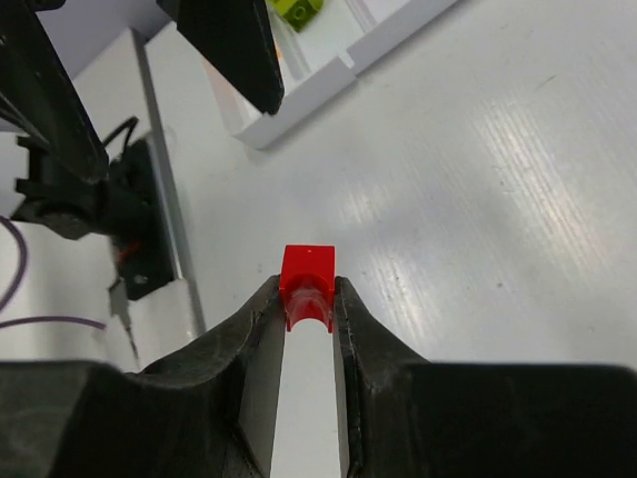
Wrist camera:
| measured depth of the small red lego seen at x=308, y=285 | 132 mm |
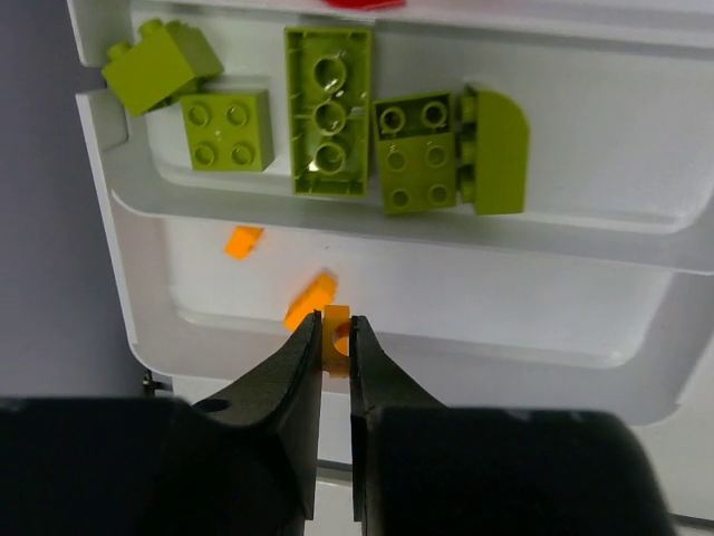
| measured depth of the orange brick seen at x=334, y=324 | 157 mm |
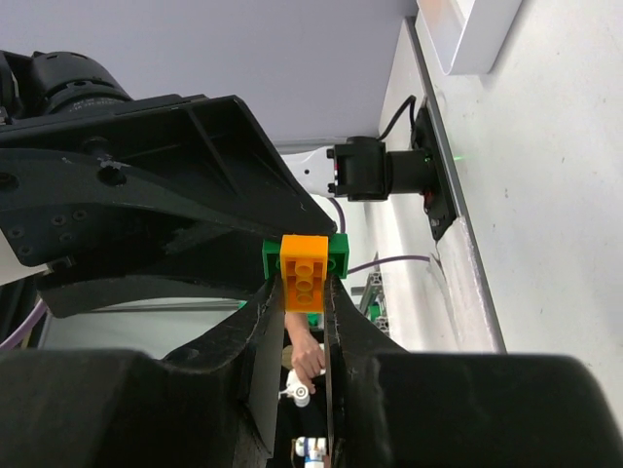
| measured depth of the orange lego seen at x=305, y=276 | 133 mm |
